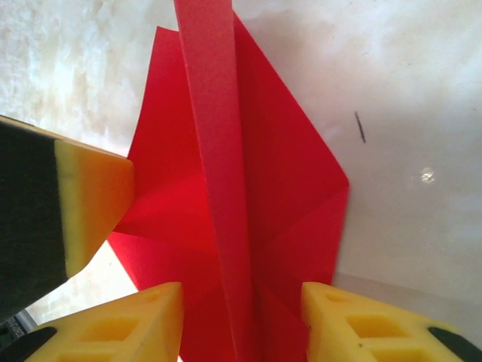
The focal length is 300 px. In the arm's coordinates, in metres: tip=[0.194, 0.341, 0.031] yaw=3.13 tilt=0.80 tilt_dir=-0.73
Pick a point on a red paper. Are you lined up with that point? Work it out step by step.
Red paper: pixel (235, 216)
Spot straight below the gripper: (272, 283)
Gap right in the image ≈ -0.007 m
Gap up in the image ≈ 0.024 m
Image right, in the arm's axes = (cos(yaw), sin(yaw)) = (cos(3.13), sin(3.13)) = (-1.000, 0.012)
Image up, in the arm's axes = (-sin(yaw), cos(yaw)) = (-0.012, -1.000)
Move = gap right · image right + gap up · image up = -0.007 · (-1.000, 0.012) + 0.024 · (-0.012, -1.000) = (0.007, -0.024) m
Goal = tip + move = (0.194, 0.341) + (0.007, -0.024) = (0.201, 0.317) m
Length of the move = √(0.007² + (-0.024)²) = 0.025 m
Lined up (within 0.02 m)? 0.025 ≥ 0.02, so no
